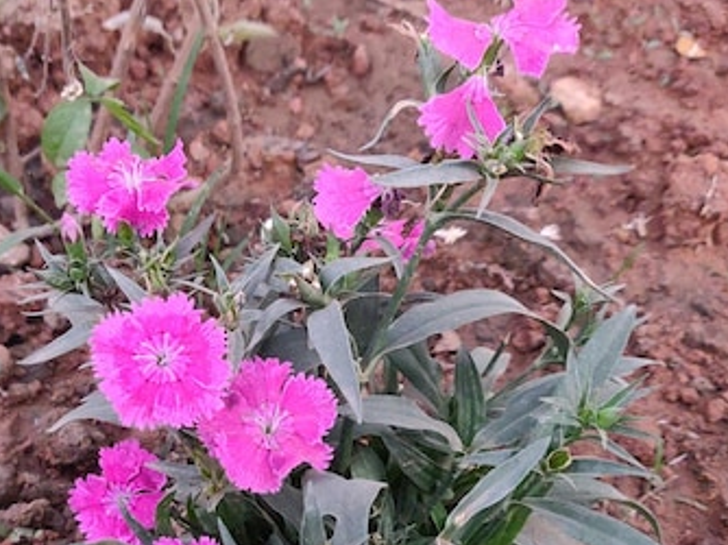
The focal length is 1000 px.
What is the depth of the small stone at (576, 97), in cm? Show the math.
Opposite edges: (552, 99), (603, 99)
Actual size ≈ 2.9 cm
Size in pixels = 603 - 552 = 51 px
Distance from the camera = focal length · actual size / size in pixels = 1000 · 2.9 / 51 = 56.9 cm
